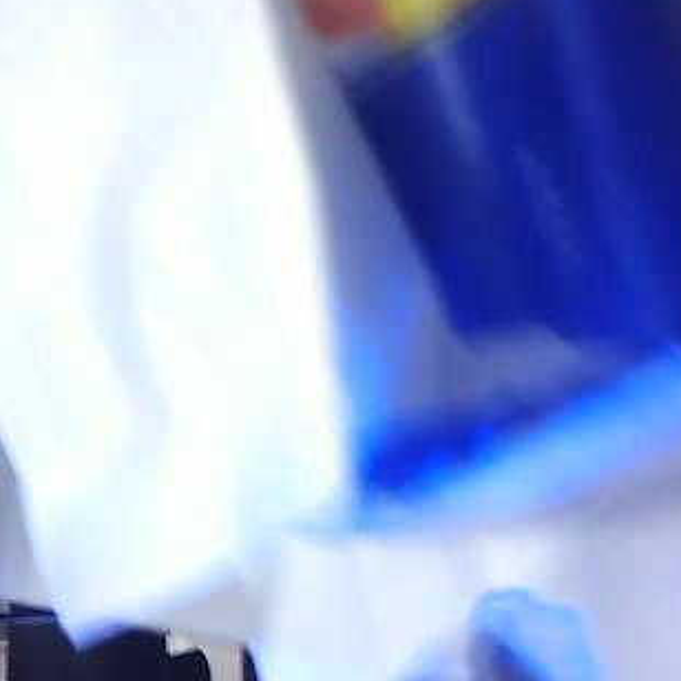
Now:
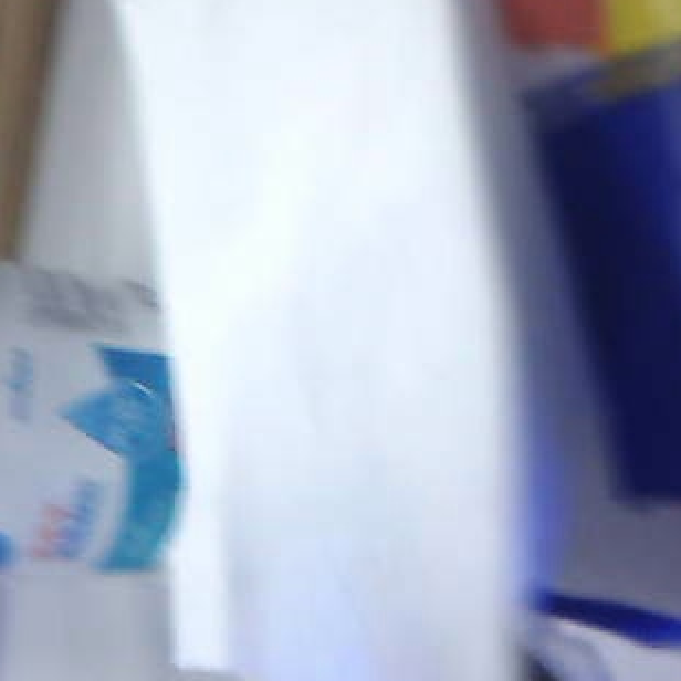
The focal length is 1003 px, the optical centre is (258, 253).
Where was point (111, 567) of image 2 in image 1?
hidden
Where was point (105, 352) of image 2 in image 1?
hidden
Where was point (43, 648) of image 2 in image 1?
hidden
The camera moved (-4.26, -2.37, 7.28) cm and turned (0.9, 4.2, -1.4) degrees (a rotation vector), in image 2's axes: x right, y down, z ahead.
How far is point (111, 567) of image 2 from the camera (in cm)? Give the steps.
Match in image 1: hidden, so can't triangulate
Depth ≈ 26.7 cm
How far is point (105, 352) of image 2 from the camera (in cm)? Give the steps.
Match in image 1: hidden, so can't triangulate
Depth ≈ 25.9 cm
